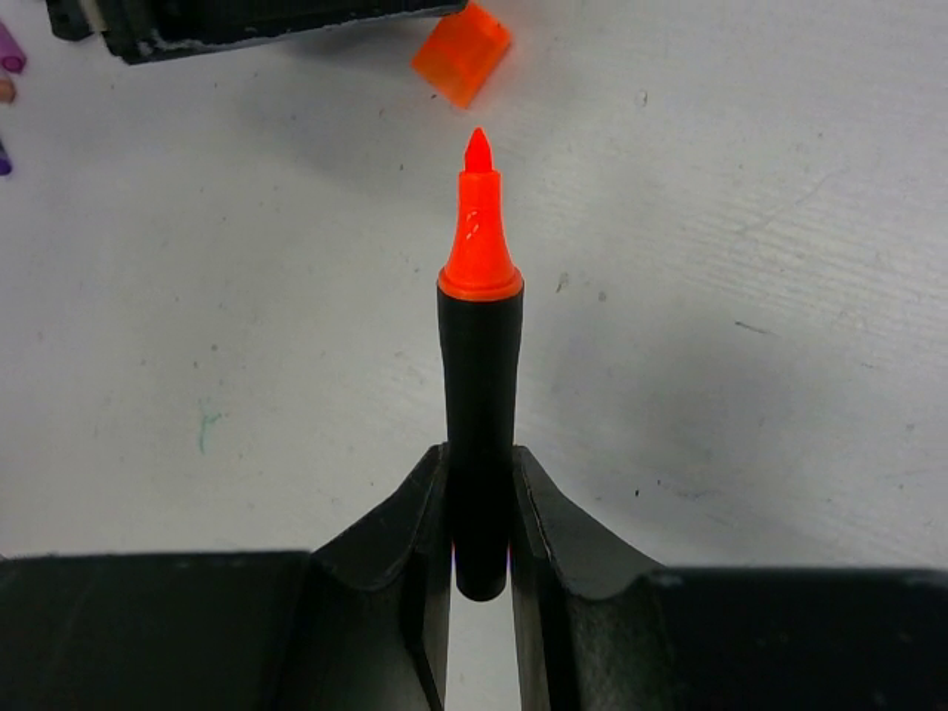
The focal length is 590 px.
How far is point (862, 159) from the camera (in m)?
0.168
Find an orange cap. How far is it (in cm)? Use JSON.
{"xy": [465, 45], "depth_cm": 20.4}
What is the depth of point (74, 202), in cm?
30.7
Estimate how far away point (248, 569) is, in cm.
3.4
